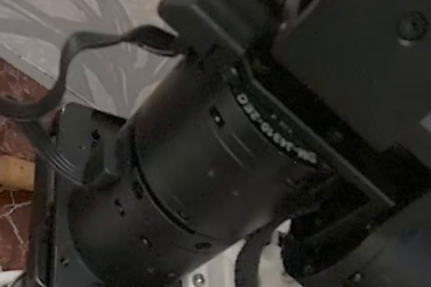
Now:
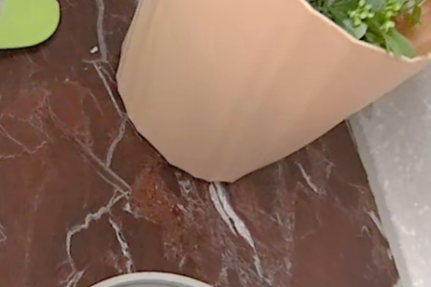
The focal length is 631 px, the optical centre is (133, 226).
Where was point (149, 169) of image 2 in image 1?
out of view
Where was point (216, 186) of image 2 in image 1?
out of view
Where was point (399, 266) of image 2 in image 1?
out of view
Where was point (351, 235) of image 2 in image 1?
out of view
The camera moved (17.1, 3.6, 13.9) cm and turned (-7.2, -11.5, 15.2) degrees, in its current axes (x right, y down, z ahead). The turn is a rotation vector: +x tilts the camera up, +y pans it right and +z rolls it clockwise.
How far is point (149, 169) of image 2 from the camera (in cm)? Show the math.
Match in image 1: out of view, so can't triangulate
Estimated depth: about 49.5 cm
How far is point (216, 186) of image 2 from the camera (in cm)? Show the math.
Match in image 1: out of view, so can't triangulate
Estimated depth: about 52.2 cm
